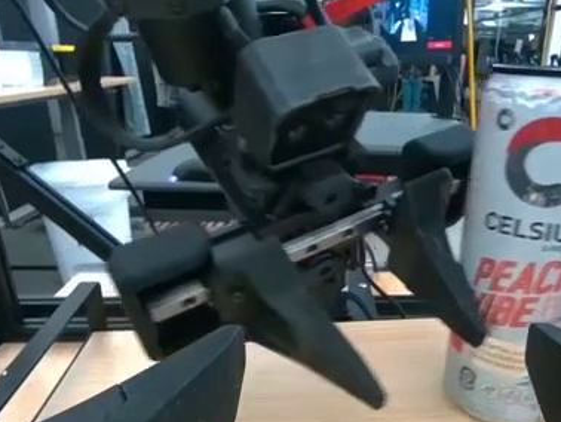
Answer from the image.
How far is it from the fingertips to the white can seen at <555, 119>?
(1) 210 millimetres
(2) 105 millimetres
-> 2
